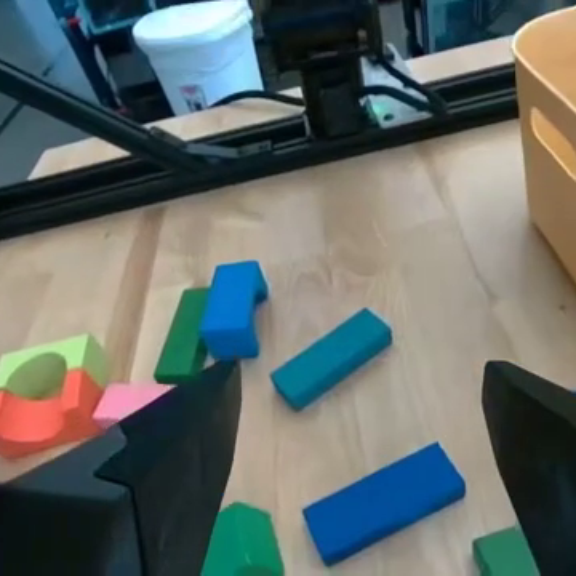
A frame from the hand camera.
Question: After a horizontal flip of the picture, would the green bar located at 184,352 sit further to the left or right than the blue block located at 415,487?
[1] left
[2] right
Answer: 2

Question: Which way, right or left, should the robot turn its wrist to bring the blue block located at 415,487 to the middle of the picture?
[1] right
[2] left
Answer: 1

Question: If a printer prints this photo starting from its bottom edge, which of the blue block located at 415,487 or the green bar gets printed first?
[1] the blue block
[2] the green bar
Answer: 1

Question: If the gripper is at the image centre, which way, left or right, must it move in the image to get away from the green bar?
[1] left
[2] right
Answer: 2

